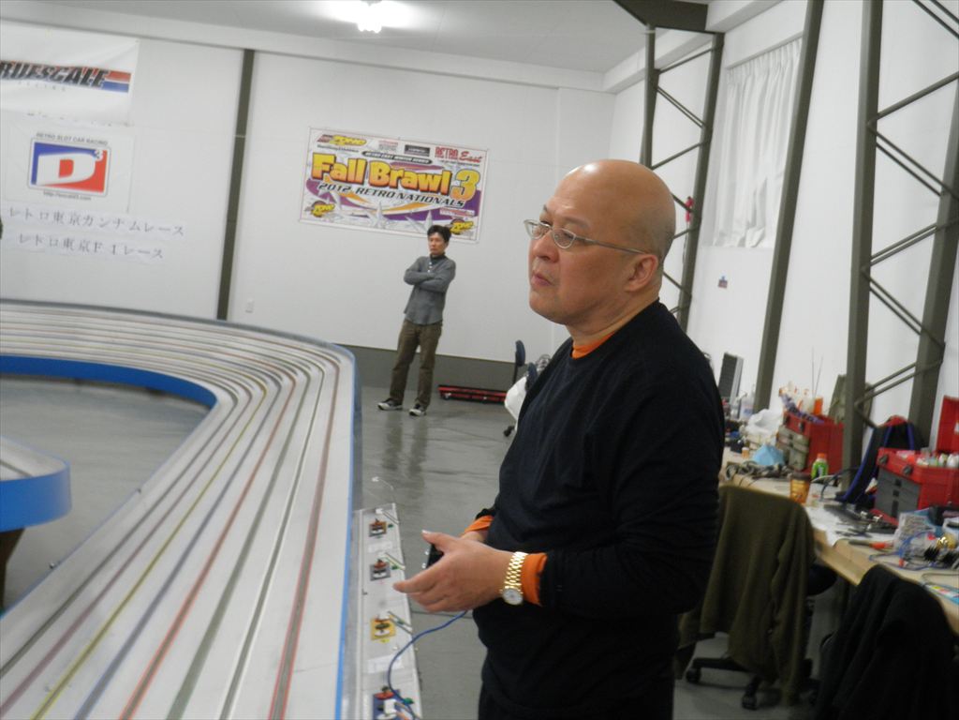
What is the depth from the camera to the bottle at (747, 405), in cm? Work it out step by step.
Edges: (747, 392), (746, 421)
Actual span across the line of sight: about 17.6 cm
Span in the image = sqrt((747 - 746)^2 + (421 - 392)^2) = 29 px
Focal length: about 1360 px
Distance from the camera = focal length * actual span / span in the image = 1360 * 17.6 / 29 = 825.4 cm
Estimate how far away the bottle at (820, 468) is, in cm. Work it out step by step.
Edges: (819, 453), (819, 479)
Actual span across the line of sight: about 11.7 cm
Span in the image = 479 - 453 = 26 px
Distance from the camera = focal length * actual span / span in the image = 1360 * 11.7 / 26 = 612.0 cm
